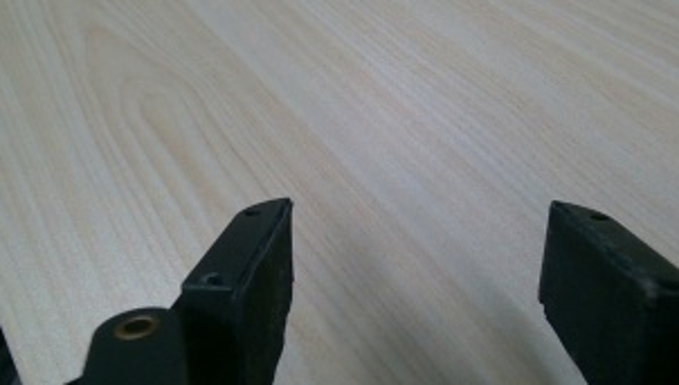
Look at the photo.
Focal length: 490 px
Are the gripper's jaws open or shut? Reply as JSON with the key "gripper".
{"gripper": "open"}
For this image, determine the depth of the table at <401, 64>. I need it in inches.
The camera depth at the table at <401, 64> is 6.6 inches.
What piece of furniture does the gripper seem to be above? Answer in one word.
Table
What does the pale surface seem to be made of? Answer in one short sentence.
It seems to be made of wood or a wood-look laminate.
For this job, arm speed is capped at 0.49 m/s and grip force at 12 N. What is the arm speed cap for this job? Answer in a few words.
0.49 m/s
